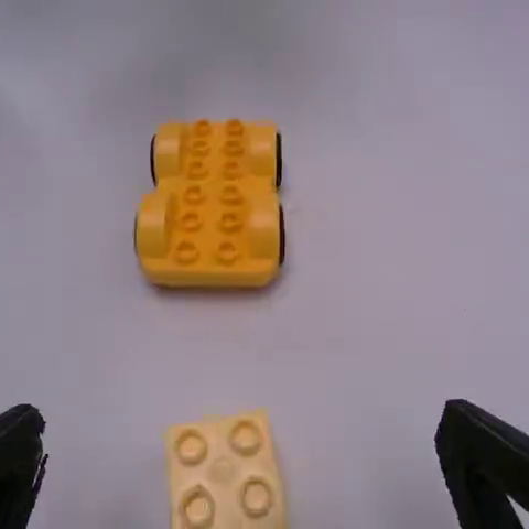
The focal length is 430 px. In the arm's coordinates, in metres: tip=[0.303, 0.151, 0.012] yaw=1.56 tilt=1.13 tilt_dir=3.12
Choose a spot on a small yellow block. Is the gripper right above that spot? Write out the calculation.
Small yellow block: pixel (228, 475)
Where the gripper would land: (242, 472)
Offset right in the image ≈ -0.004 m
Offset up in the image ≈ -0.001 m
Image right, in the arm's axes = (cos(yaw), sin(yaw)) = (cos(1.56), sin(1.56)) = (0.011, 1.000)
Image up, in the arm's axes = (-sin(yaw), cos(yaw)) = (-1.000, 0.011)
Move = offset right × image right + offset up × image up = -0.004 × (0.011, 1.000) + (-0.001) × (-1.000, 0.011) = (0.001, -0.004) m
New position = tip + move = (0.303, 0.151) + (0.001, -0.004) = (0.304, 0.147) m
Distance to move = √(0.001² + (-0.004)²) = 0.004 m
Lined up (within 0.02 m)? 0.004 < 0.02, so yes
